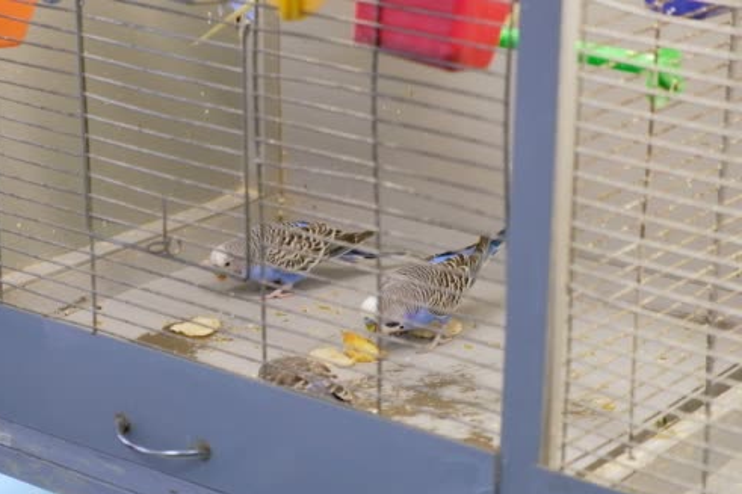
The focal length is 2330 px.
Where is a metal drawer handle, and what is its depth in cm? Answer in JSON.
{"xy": [159, 453], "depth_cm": 208.6}
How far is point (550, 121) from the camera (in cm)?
177.6
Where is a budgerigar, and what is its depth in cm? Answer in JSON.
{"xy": [287, 253], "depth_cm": 232.5}
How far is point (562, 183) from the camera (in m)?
1.790
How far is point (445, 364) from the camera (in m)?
2.192
